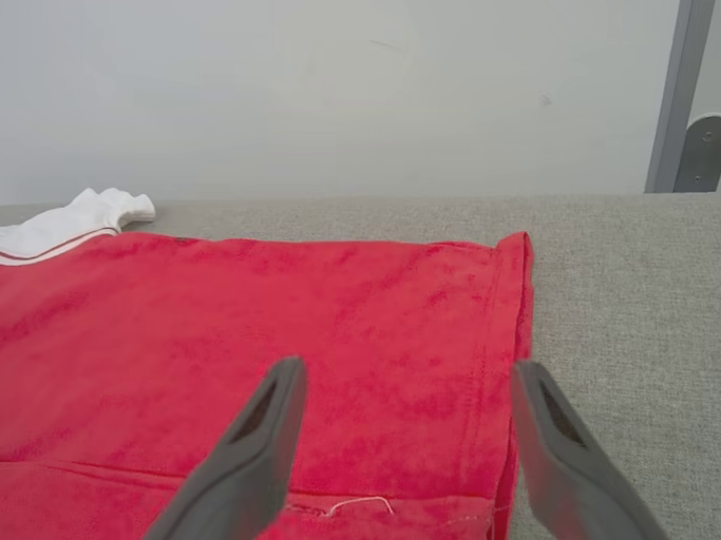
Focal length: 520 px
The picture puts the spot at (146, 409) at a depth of 24.8 cm.
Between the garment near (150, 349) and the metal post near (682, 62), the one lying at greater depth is the metal post.
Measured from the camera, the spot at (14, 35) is 57.7 cm away.
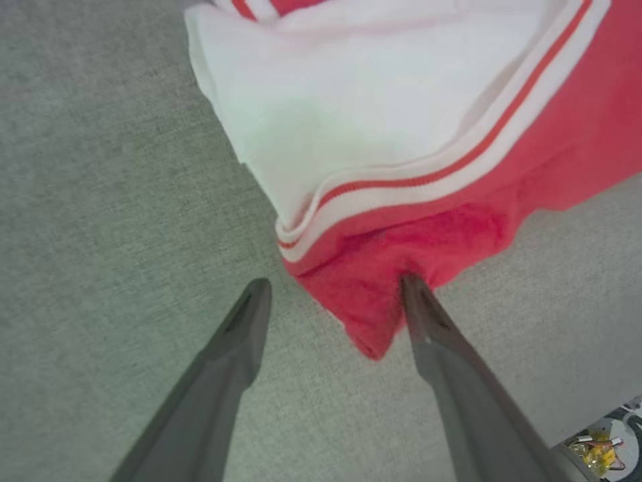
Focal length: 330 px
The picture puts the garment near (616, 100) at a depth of 12.8 cm.
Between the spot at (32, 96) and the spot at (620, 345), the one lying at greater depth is the spot at (620, 345).
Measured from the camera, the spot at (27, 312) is 12.4 cm away.
